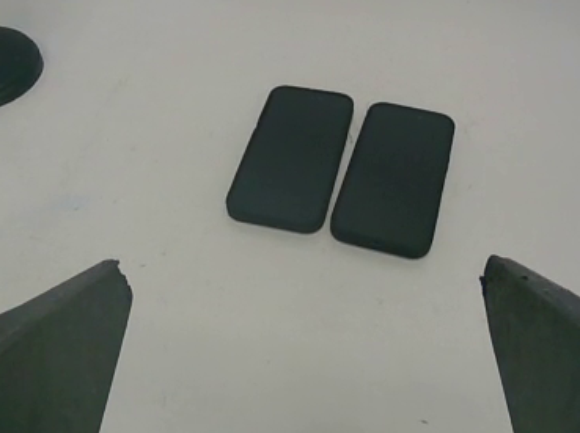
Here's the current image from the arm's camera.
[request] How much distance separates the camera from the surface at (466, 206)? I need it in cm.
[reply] The estimated depth of the surface at (466, 206) from the camera is 46.7 cm.
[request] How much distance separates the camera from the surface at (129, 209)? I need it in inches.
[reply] Looking through the camera, the surface at (129, 209) is about 18.3 in away.
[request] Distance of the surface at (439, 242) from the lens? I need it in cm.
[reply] From the lens, the surface at (439, 242) is about 44.5 cm away.
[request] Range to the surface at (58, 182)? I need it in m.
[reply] The surface at (58, 182) is at a depth of 0.483 m.
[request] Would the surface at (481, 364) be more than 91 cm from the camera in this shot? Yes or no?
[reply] no
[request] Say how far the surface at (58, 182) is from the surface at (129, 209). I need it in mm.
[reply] The surface at (58, 182) and the surface at (129, 209) sit about 66 mm from each other.
